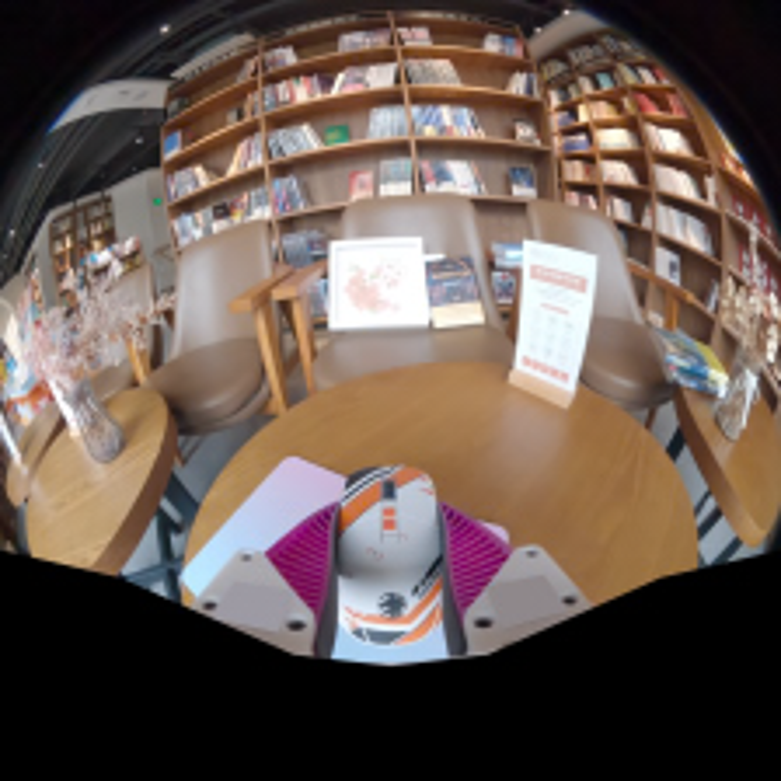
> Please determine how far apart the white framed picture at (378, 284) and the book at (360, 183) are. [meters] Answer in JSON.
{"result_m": 1.233}
